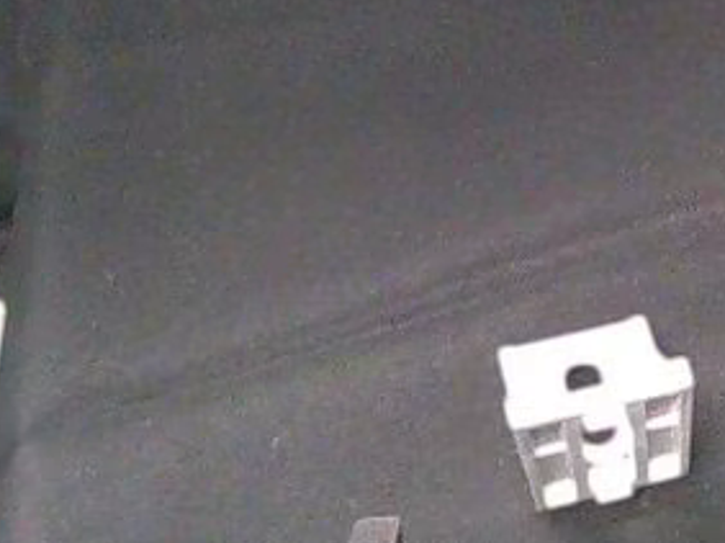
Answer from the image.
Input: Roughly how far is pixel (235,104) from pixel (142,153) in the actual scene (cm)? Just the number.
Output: 3
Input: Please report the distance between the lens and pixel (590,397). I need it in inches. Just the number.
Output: 7
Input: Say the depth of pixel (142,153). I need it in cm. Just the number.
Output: 32
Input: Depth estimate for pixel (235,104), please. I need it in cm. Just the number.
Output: 32
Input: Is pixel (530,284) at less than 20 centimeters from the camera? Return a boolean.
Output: False
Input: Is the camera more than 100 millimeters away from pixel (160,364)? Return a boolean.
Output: True
